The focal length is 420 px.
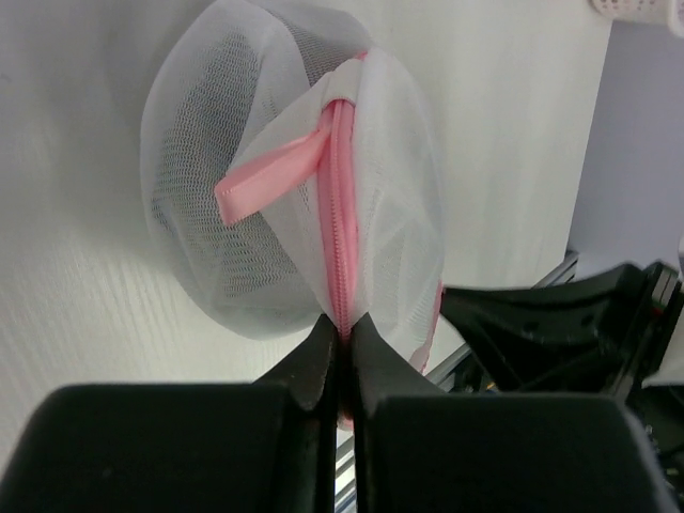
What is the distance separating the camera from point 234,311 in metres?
0.162

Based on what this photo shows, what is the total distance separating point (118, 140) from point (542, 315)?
0.212 meters

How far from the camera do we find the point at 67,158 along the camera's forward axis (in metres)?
0.159

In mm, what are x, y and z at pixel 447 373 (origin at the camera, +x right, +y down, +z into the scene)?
(113, 131, 475)

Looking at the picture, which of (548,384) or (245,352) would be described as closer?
(548,384)

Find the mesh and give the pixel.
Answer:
(215,192)

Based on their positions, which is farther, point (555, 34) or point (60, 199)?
point (555, 34)

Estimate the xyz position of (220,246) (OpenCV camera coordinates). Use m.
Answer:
(-0.046, -0.004, 0.152)

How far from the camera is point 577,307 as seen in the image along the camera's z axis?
0.642ft

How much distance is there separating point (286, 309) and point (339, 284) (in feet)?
0.146

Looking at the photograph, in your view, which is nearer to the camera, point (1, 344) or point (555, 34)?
point (1, 344)

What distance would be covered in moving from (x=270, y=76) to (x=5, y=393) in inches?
6.43

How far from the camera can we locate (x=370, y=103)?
12.6 cm

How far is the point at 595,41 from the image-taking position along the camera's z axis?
53.0cm

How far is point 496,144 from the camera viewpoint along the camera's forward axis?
1.343 feet

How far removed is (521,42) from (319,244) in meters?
0.374

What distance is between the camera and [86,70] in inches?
6.13

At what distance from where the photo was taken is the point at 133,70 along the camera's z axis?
16.7 centimetres
